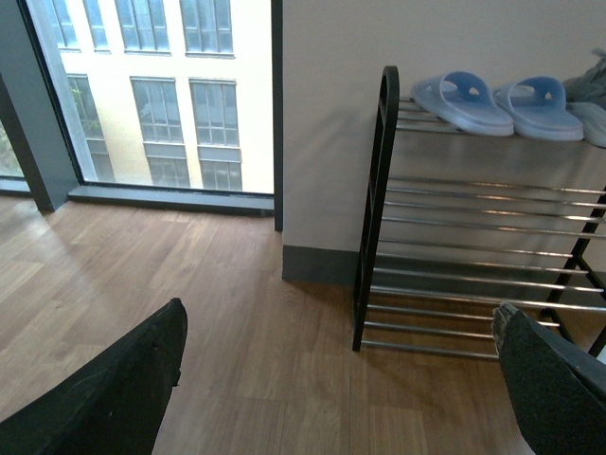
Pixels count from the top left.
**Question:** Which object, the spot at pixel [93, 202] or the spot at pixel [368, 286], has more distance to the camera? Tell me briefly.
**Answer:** The more distant is the spot at pixel [93, 202].

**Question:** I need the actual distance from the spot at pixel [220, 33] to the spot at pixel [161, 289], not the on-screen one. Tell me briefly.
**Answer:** roughly 76.0 cm

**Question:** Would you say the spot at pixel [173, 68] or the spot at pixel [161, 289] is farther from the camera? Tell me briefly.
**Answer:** It's the spot at pixel [173, 68].

